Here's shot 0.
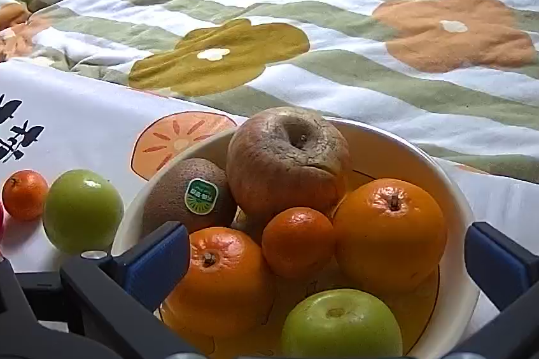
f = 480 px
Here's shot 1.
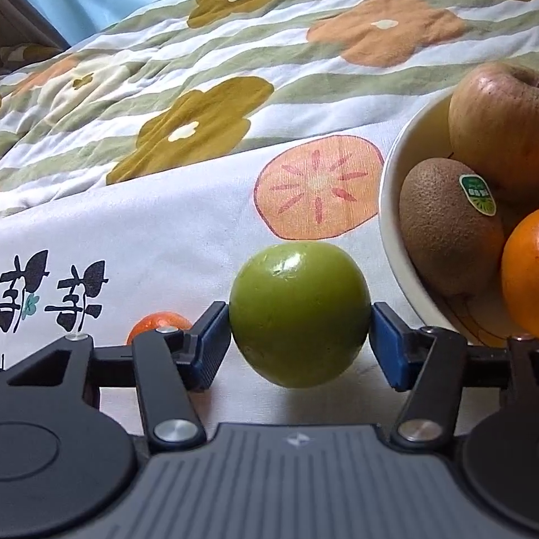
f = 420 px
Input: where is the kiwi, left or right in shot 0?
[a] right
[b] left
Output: [b]
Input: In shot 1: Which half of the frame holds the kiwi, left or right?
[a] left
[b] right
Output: [b]
